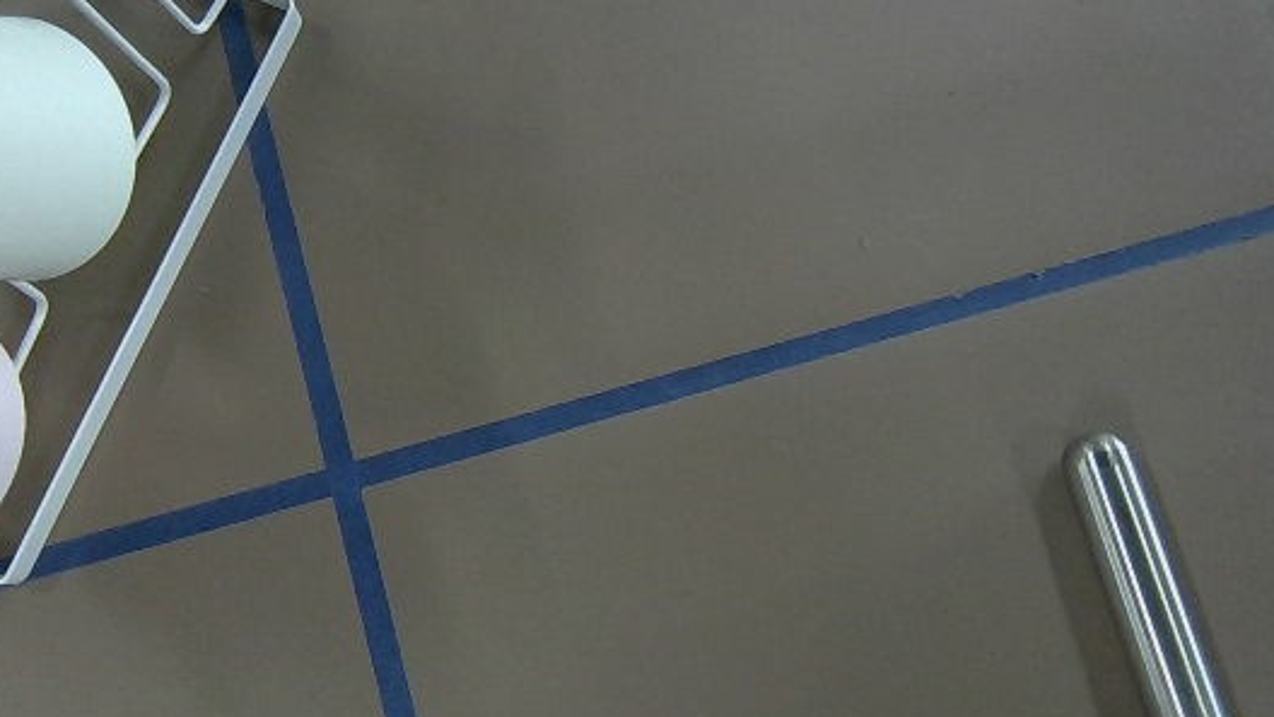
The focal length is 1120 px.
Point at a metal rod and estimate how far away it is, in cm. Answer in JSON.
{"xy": [1156, 614], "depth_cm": 39.9}
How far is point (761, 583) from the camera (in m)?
0.397
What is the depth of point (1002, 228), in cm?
42.9
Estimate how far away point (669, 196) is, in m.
0.421
